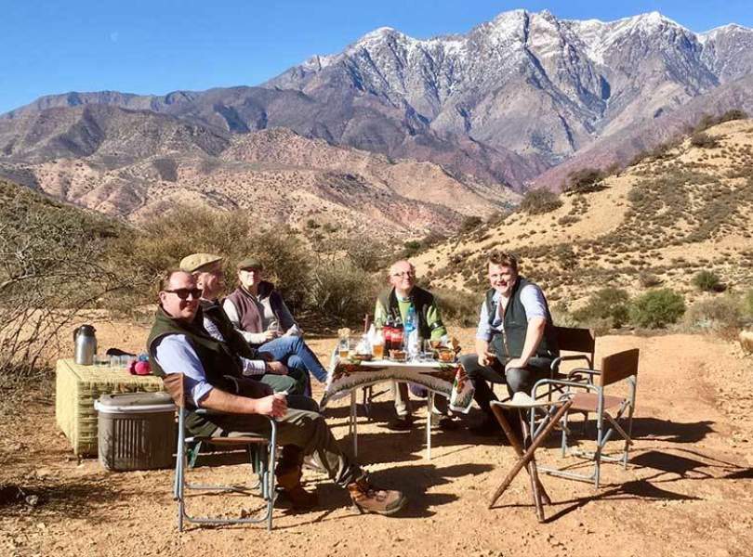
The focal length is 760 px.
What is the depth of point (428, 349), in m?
5.494
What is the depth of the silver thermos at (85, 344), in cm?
550.4
